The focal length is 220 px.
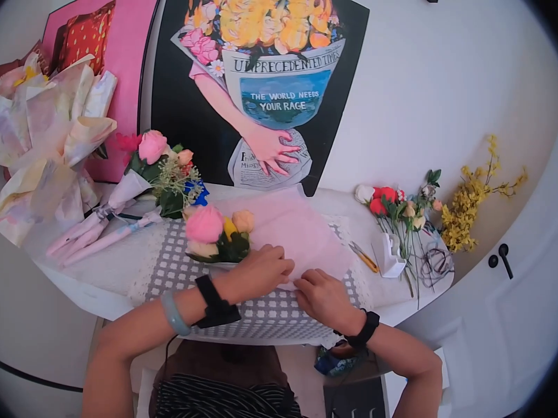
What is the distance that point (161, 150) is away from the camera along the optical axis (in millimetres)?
310

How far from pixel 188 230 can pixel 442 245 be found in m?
0.80

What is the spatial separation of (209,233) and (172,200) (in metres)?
0.14

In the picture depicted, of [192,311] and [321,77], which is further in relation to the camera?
[321,77]

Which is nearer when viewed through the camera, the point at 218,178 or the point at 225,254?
the point at 225,254

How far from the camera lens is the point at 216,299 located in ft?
0.93

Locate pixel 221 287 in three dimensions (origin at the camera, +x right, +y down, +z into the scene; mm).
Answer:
(-76, 106, 267)

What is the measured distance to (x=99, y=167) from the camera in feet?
1.34

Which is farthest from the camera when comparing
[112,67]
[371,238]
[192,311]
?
[371,238]

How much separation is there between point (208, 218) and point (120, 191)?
194 mm

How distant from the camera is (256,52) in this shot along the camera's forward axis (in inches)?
14.30

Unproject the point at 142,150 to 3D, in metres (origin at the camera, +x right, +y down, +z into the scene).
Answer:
(-0.230, -0.100, 0.301)

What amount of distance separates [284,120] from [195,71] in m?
0.24

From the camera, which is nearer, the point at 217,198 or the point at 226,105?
the point at 226,105

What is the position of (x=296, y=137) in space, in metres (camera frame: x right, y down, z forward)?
(0.043, -0.172, 0.498)

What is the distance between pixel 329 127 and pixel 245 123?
0.664 ft

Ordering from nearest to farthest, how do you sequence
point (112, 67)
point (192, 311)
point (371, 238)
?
point (192, 311)
point (112, 67)
point (371, 238)

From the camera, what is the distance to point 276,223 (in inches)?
19.03

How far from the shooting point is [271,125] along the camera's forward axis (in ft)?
1.54

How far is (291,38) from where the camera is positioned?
13.75 inches

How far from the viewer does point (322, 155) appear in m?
0.54

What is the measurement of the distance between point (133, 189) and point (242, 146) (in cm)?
27.3

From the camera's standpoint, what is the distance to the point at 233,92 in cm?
41.3
